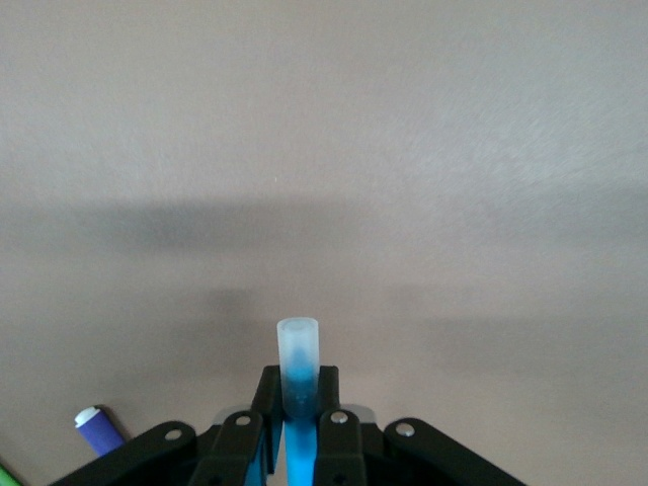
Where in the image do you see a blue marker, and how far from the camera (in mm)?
(299, 390), 142 millimetres
